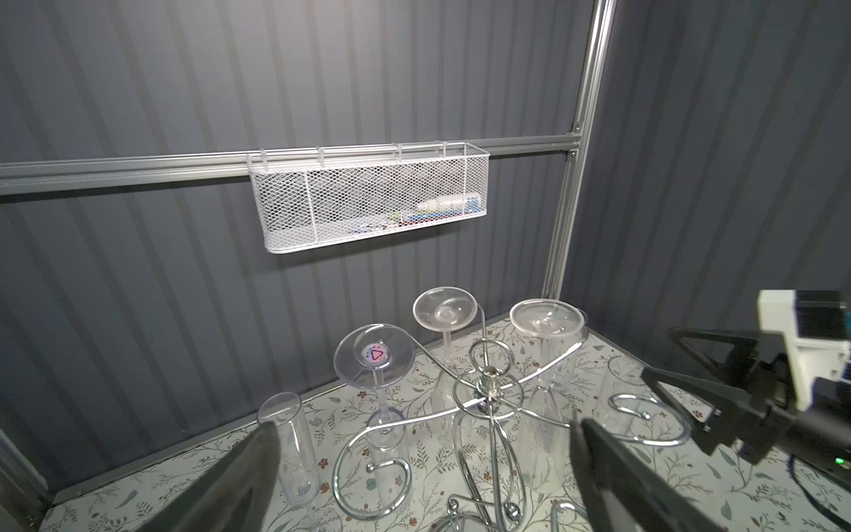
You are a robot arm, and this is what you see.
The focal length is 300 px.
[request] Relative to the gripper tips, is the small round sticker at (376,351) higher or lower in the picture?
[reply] In the picture, the small round sticker at (376,351) appears higher than the gripper tips.
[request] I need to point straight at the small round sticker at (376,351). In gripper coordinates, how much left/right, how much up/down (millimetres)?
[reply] It's 41 mm left and 96 mm down.
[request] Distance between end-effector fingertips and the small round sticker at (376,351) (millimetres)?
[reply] Close to 179 mm.
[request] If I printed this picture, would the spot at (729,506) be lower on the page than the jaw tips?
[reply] Yes.
